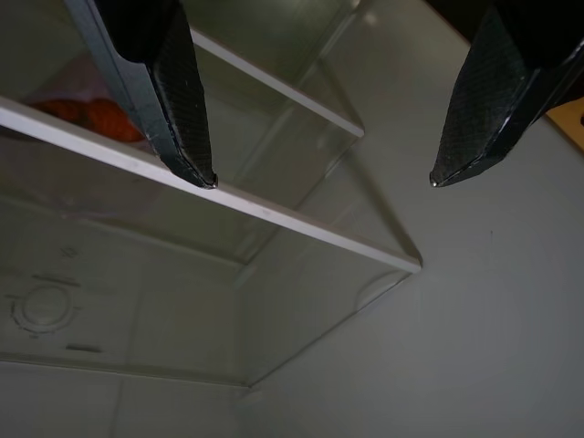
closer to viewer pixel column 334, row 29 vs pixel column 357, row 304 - Pixel column 357, row 304.
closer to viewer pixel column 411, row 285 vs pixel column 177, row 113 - Pixel column 177, row 113.
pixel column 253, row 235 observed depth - 54 centimetres.
